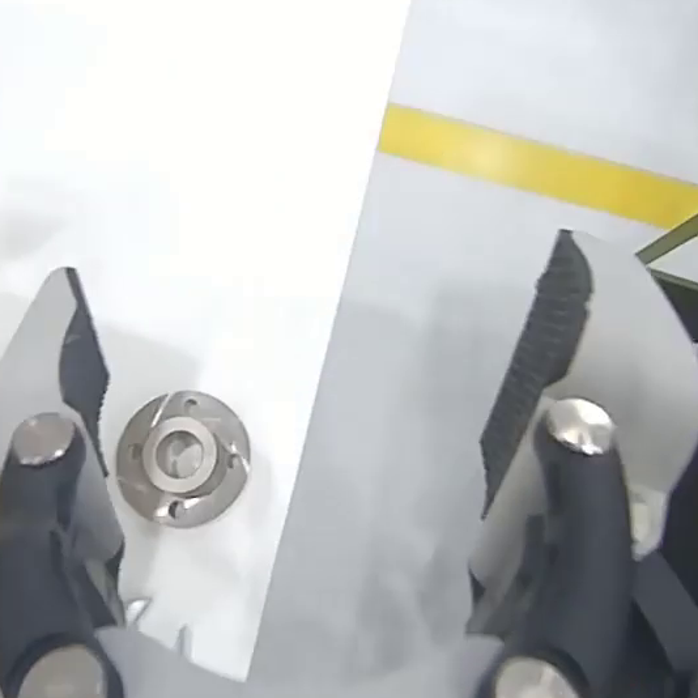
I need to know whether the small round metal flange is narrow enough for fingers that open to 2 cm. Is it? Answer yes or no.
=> no
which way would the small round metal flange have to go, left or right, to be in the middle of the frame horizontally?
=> right
